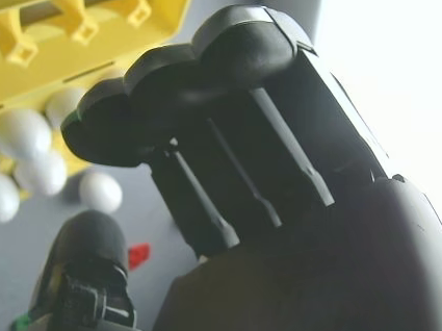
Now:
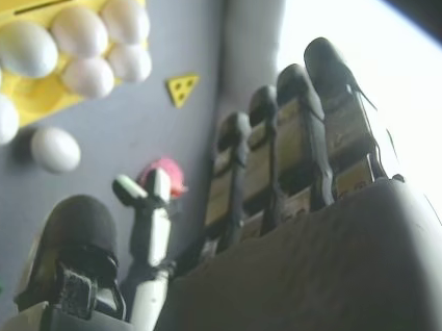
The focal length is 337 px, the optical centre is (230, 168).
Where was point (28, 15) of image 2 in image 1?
[75, 82]
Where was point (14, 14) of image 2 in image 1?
[62, 82]
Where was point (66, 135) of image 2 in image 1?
[109, 180]
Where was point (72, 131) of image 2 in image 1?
[115, 173]
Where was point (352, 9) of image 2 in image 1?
[383, 48]
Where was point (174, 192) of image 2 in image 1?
hidden
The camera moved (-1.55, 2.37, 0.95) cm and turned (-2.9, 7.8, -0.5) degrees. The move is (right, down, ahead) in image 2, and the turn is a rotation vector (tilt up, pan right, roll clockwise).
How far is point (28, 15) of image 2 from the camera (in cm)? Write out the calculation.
Same point in image 1: (75, 82)
Lens distortion: small
With the camera's turn undone = (75, 82) rotated by (2.9, -7.8, 0.5) degrees = (13, 54)
Disparity in y = 54 - 15 = 39 px
Pixels from centre = 54 - 168 = -114 px
Depth = (focal length * move down - pixels from centre * move ahead) / disparity = (337 * 2.37 - (-114) * 0.95) / 39 = (798.69 - (-108.3)) / 39 = 906.99 / 39 = 23.3 cm
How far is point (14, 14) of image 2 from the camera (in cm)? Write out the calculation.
Same point in image 1: (62, 82)
Lens distortion: small
With the camera's turn undone = (62, 82) rotated by (2.9, -7.8, 0.5) degrees = (-2, 54)
Disparity in y = 54 - 14 = 40 px
Pixels from centre = 54 - 168 = -114 px
Depth = (focal length * move down - pixels from centre * move ahead) / disparity = (337 * 2.37 - (-114) * 0.95) / 40 = (798.69 - (-108.3)) / 40 = 906.99 / 40 = 22.7 cm
